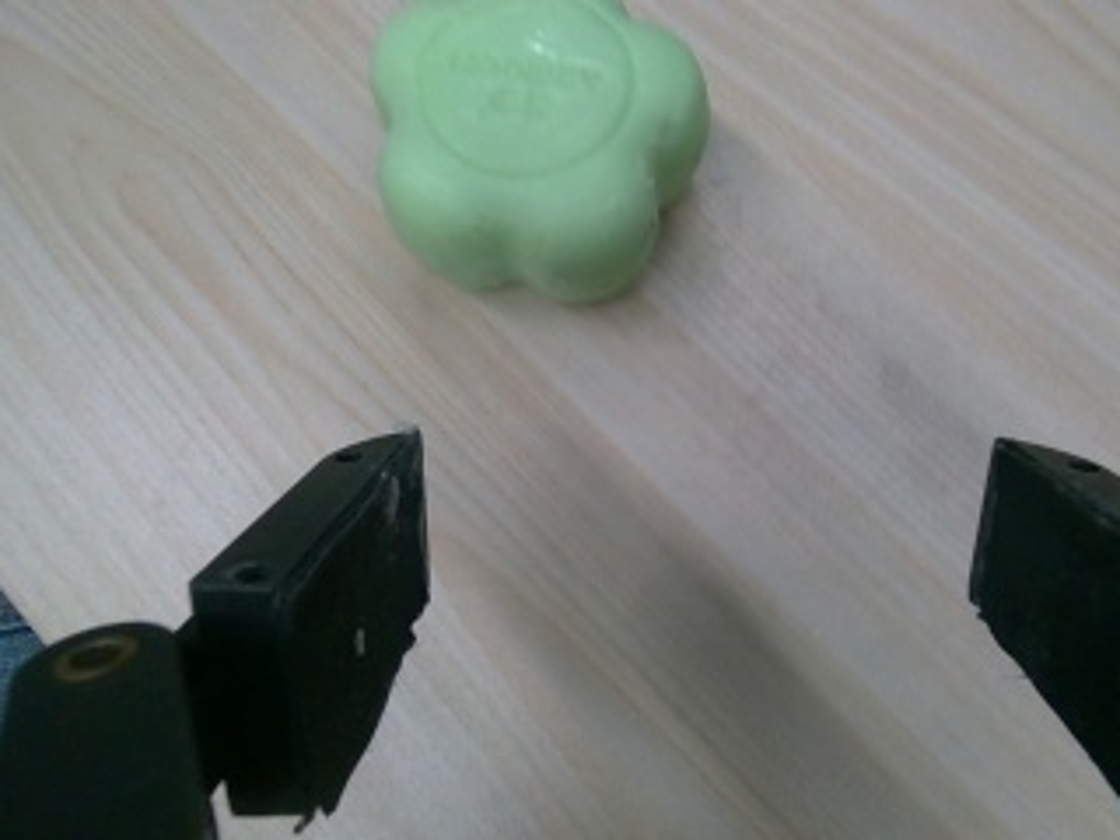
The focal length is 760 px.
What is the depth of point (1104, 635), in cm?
7.4
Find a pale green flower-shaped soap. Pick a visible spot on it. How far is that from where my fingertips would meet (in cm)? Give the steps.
Where the fingertips would meet: pixel (685, 463), depth ≈ 11.2 cm
Pale green flower-shaped soap: pixel (540, 96), depth ≈ 13.4 cm
Ahead = object depth - fingertip depth = 13.4 - 11.2 = 2.2 cm
Right of the fingertips ≈ -2.4 cm
Down from the fingertips ≈ -6.4 cm
Distance = sqrt(ahead^2 + right^2 + down^2) = sqrt(2.2^2 + (-2.4)^2 + (-6.4)^2) = 7.2 cm
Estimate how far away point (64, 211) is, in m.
0.166
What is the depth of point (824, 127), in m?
0.172
